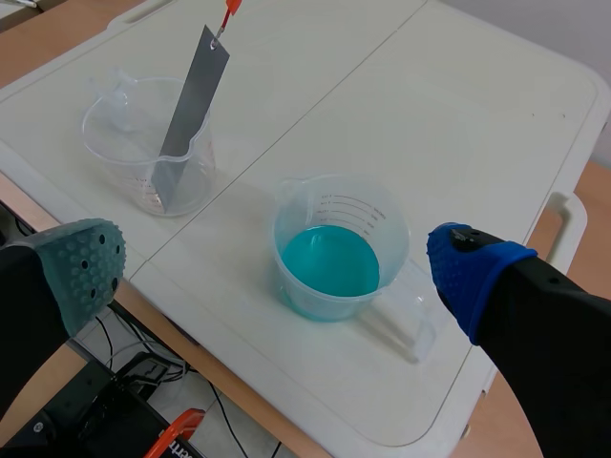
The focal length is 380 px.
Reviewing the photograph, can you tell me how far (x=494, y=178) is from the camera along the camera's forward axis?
1.298ft

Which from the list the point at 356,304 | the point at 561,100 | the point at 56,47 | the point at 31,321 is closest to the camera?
the point at 31,321

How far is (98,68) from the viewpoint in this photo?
1.372ft

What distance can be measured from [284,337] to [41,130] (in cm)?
32.0

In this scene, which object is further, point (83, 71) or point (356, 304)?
point (83, 71)

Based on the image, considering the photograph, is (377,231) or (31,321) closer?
(31,321)

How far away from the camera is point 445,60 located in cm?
47.7

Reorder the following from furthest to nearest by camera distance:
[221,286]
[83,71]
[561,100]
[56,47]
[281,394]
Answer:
[56,47], [561,100], [83,71], [221,286], [281,394]

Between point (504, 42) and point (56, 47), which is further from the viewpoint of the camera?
point (56, 47)

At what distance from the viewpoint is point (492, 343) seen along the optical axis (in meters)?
0.089

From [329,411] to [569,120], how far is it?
433mm

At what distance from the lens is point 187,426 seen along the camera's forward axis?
1.516ft

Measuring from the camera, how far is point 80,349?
1.576 feet

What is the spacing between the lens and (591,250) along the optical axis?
0.541m

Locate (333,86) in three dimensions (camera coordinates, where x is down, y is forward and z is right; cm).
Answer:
(-16.6, 44.0, 2.7)

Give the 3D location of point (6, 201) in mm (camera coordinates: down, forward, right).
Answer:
(-23, 337, -279)

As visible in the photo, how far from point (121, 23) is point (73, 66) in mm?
91

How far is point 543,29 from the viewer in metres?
0.580

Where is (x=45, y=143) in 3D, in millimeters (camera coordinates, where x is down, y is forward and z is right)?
(-82, 365, -263)

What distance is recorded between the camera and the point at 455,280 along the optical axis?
100mm

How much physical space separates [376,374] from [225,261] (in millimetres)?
155

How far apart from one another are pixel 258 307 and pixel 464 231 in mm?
234

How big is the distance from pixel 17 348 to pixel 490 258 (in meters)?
0.106
